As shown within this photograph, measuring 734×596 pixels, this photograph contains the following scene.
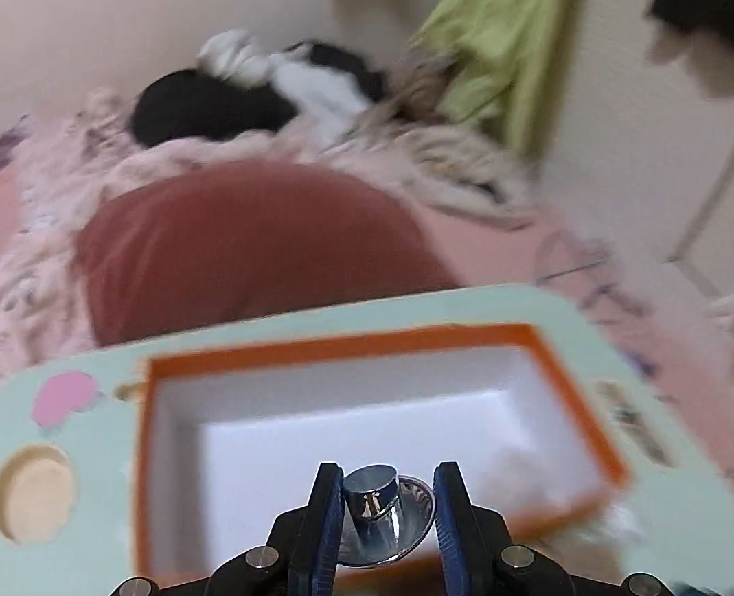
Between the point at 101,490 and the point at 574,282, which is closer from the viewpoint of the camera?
the point at 101,490

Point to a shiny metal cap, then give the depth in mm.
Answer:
(382, 515), 104 mm

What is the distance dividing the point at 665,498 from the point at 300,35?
134.8 centimetres

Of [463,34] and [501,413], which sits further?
[463,34]

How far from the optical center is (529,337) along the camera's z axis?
27.1 centimetres

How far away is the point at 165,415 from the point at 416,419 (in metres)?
0.159

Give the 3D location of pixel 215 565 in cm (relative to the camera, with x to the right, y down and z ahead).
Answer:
(-8.3, 13.6, 18.0)

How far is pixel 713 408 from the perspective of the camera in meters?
0.547

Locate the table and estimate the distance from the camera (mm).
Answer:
[66, 559], 162 mm

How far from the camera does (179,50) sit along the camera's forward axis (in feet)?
3.236

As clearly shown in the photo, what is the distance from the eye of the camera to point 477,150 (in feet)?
2.930

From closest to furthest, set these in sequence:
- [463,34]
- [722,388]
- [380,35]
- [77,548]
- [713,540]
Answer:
[77,548] → [713,540] → [722,388] → [463,34] → [380,35]

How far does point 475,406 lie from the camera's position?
0.928 feet

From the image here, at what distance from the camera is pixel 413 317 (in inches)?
14.15

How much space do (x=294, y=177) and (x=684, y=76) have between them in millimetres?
768

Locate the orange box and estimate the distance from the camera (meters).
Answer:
(578, 422), 0.219 meters

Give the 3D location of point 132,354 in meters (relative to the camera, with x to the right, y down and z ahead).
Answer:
(-0.183, 0.037, 0.293)

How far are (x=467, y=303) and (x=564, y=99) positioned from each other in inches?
30.99

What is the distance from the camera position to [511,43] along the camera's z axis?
78.2 cm

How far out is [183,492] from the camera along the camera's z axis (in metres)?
0.207
